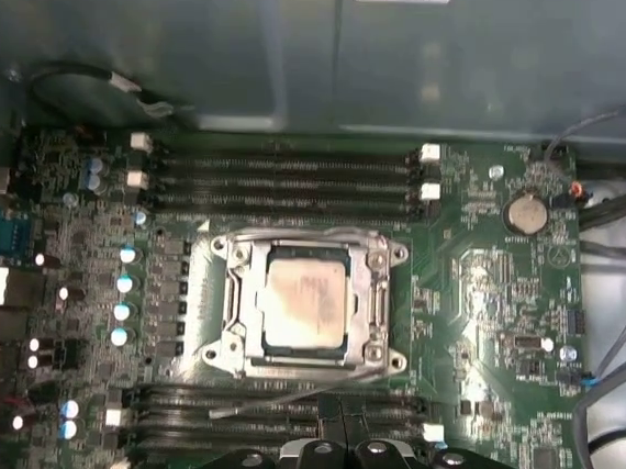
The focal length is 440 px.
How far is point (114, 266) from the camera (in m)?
0.226
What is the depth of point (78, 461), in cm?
21.3
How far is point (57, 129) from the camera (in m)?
0.238
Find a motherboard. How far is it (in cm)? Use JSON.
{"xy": [189, 279], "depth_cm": 22.5}
